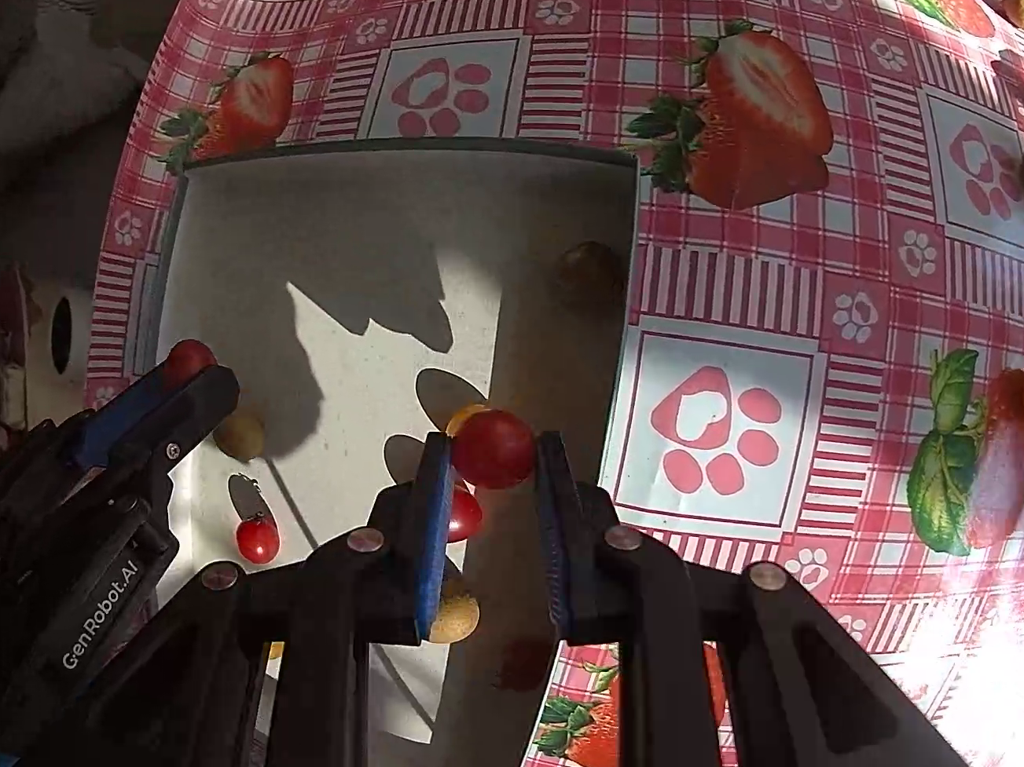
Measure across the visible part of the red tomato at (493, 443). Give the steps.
Physical size ≈ 1.9 cm
Opposite edges: (493, 410), (493, 488)
Size in pixels = 488 − 410 = 78 px
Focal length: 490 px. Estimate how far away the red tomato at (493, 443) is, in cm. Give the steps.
Depth = focal length × physical size / size in pixels = 490 × 1.9 / 78 = 11.9 cm
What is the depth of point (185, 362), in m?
0.15
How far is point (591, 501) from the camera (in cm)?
8.9
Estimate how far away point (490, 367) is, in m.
0.18
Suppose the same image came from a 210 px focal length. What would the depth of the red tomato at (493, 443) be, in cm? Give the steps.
Depth = focal length × physical size / size in pixels = 210 × 1.9 / 78 = 5.1 cm
